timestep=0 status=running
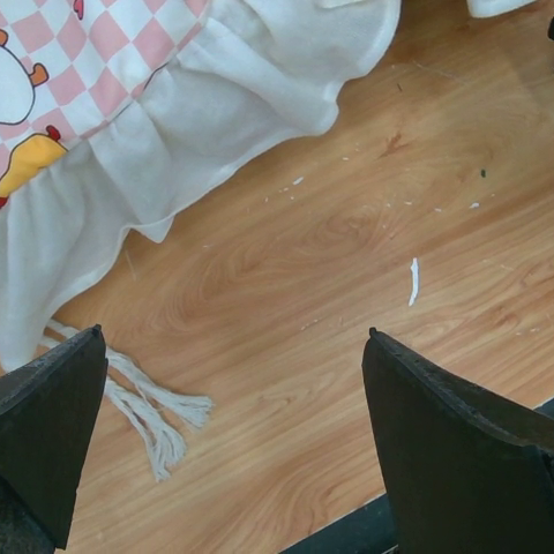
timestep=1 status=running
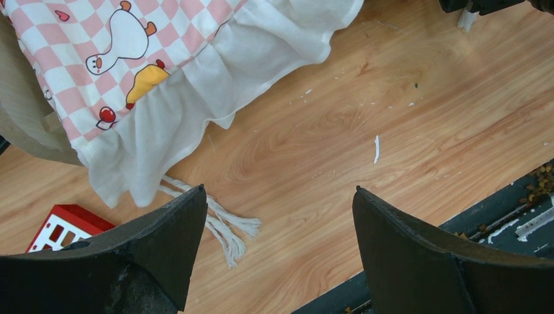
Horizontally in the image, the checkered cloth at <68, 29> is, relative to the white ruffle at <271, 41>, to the left.
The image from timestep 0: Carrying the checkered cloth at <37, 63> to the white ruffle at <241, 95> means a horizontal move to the right in the frame.
